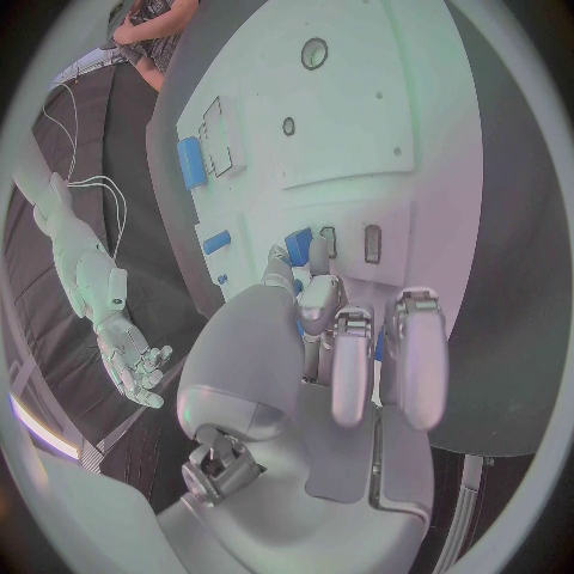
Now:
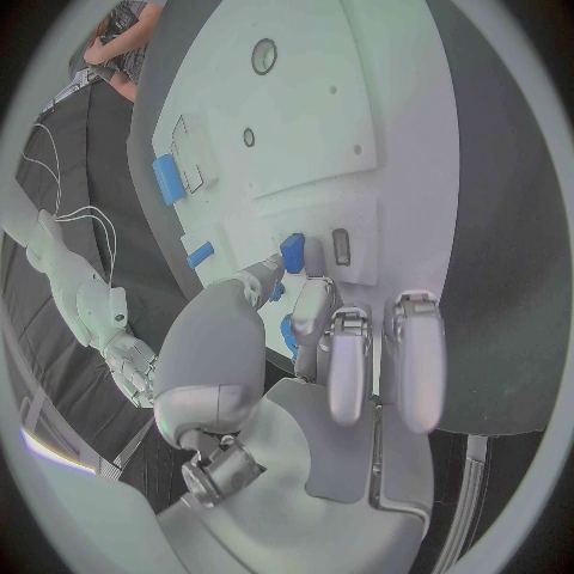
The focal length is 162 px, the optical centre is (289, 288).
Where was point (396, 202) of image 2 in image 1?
[427, 206]
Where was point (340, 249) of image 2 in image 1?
[370, 246]
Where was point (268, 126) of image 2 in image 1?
[310, 118]
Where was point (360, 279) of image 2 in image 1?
[386, 278]
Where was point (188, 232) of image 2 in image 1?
[203, 220]
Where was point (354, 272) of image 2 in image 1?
[381, 270]
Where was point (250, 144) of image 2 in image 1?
[289, 132]
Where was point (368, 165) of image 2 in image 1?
[406, 167]
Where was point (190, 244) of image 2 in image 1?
[205, 232]
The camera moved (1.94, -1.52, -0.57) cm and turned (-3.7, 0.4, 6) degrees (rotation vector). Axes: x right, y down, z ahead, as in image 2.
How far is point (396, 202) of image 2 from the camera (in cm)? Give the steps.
In image 1: (427, 206)
Lens distortion: too large to triangulate
Depth by eye ≈ 8.3 cm
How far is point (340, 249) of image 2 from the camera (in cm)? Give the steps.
In image 1: (370, 246)
Lens distortion: too large to triangulate
Depth by eye ≈ 11.7 cm
